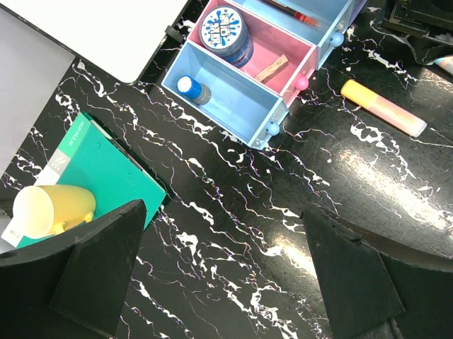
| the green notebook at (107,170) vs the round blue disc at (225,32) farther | the green notebook |
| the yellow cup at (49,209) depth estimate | 42.9 centimeters |
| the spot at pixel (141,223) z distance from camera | 14.7 centimeters |
